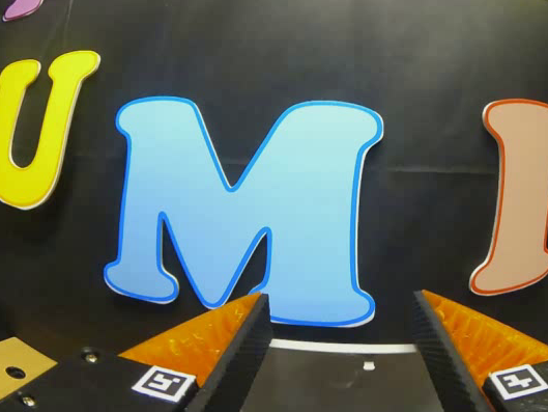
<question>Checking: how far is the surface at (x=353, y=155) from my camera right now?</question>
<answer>351 millimeters</answer>
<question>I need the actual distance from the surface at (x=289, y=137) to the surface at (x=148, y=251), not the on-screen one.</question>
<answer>239 millimeters</answer>
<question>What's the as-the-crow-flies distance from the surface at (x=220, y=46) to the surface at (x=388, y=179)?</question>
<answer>294 millimeters</answer>
